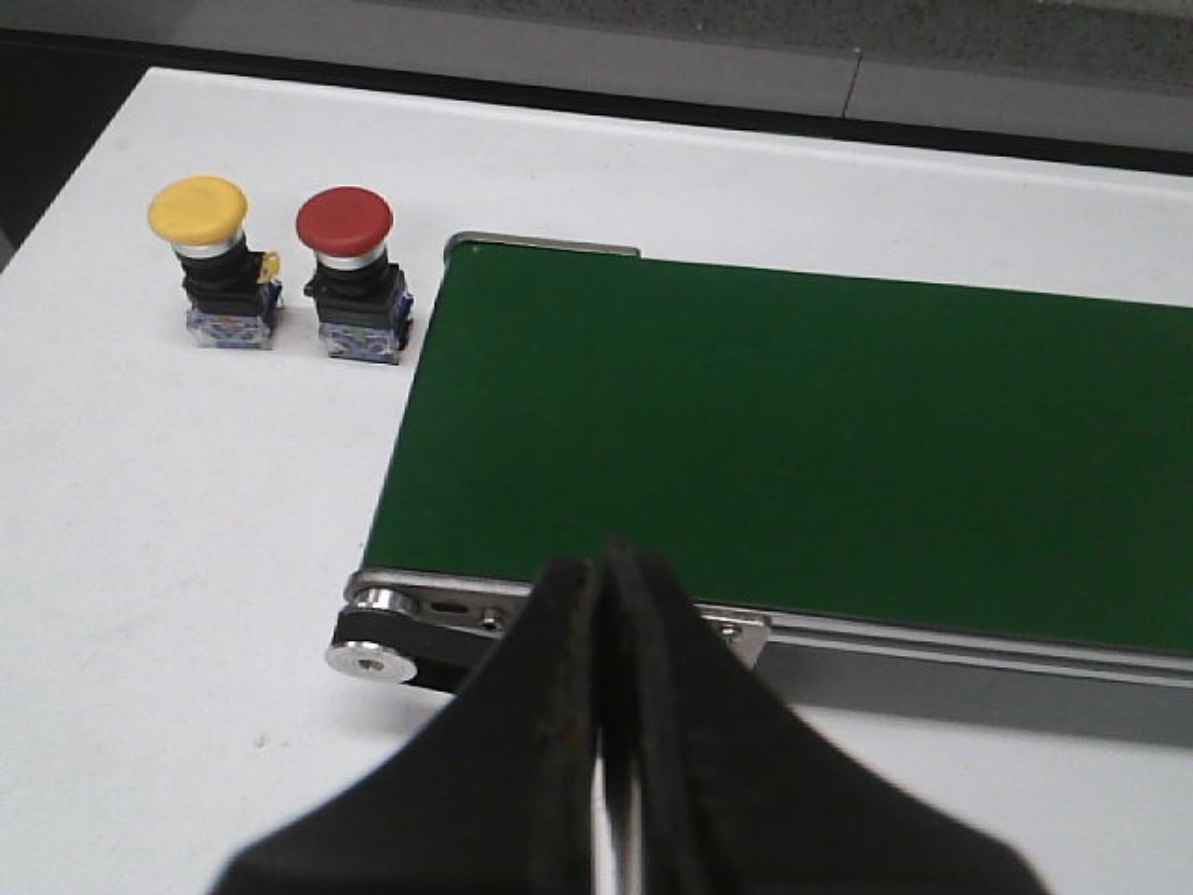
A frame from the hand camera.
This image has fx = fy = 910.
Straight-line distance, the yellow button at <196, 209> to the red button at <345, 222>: 6.1 centimetres.
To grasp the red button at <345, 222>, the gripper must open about 3.7 centimetres.
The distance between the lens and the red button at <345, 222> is 37.0 centimetres.
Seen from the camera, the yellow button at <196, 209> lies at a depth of 37.2 centimetres.
